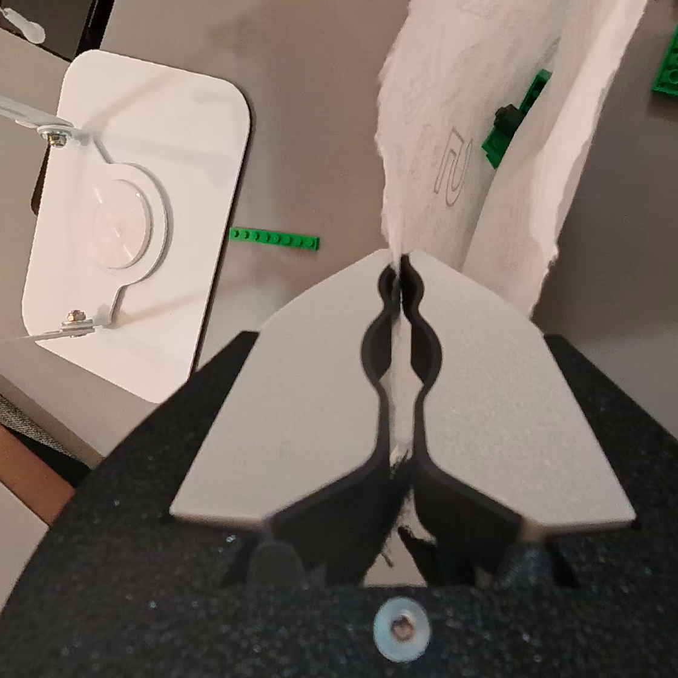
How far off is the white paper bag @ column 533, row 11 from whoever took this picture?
4.2 in
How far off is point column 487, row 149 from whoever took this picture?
5.6 in
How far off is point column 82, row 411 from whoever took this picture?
16.2 in
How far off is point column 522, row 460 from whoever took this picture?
2.8 in
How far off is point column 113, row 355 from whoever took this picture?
15.1 in
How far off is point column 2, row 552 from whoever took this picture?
15.4 in
